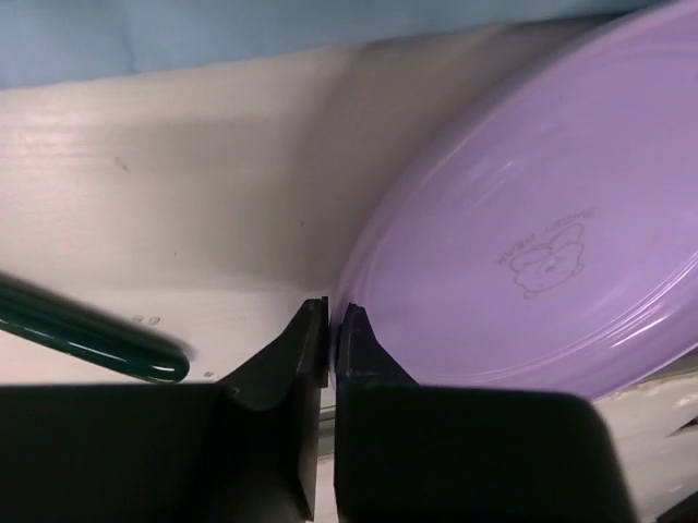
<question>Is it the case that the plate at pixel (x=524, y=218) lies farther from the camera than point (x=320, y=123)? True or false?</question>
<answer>true</answer>
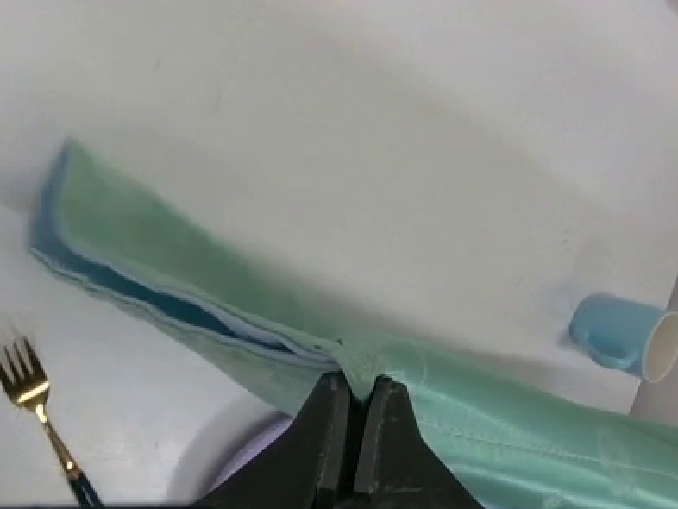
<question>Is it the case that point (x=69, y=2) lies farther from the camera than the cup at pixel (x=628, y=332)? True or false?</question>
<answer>false</answer>
